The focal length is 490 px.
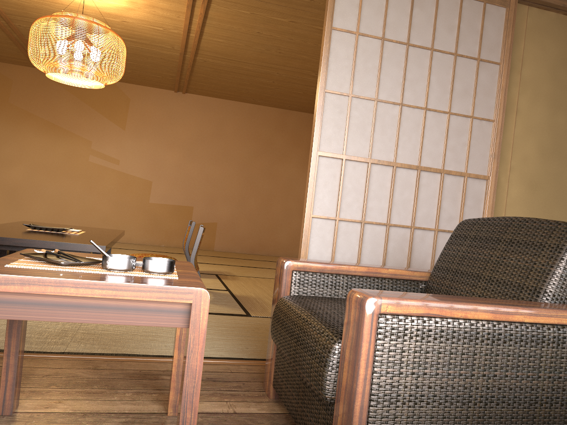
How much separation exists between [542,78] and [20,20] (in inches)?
207

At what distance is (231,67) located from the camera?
624 centimetres

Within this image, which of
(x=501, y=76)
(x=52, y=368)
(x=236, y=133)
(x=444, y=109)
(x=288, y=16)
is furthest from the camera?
(x=236, y=133)

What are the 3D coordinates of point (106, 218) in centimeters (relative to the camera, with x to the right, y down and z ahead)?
(-278, -5, 768)

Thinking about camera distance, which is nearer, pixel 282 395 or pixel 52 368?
pixel 282 395

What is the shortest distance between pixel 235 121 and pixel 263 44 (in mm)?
2927

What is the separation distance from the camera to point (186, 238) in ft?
16.7

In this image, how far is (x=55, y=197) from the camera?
7.49m

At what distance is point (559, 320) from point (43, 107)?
7.77m

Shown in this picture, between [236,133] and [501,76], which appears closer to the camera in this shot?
[501,76]

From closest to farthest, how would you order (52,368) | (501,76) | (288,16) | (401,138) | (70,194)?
1. (52,368)
2. (501,76)
3. (401,138)
4. (288,16)
5. (70,194)

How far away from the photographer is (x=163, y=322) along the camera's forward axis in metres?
1.15

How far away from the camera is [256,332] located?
2.85m

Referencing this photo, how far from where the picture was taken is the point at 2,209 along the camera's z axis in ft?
24.0

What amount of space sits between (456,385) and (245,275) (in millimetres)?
4266

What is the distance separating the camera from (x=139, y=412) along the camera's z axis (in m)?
1.60

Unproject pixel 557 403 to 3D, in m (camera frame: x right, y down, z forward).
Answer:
(0.70, 0.46, 1.25)

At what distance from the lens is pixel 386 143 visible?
10.4 ft

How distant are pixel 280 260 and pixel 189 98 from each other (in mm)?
6574

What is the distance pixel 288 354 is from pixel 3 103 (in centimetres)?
741

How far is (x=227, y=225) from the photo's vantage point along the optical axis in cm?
815

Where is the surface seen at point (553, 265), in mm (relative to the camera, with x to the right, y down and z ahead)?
(782, 126, 1419)

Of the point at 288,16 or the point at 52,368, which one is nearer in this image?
the point at 52,368
